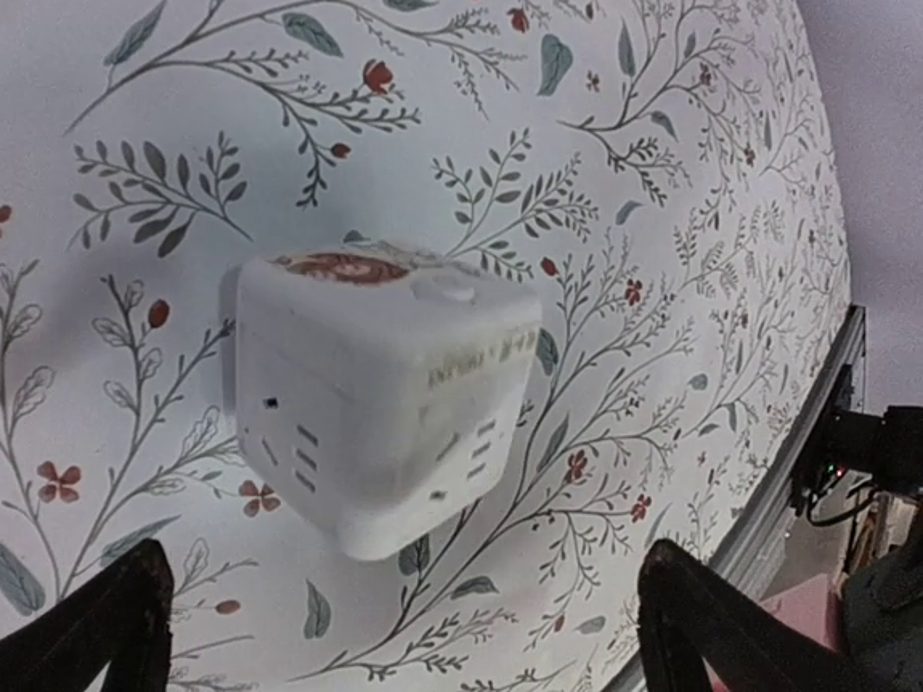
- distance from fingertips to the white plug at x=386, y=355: 0.04 m
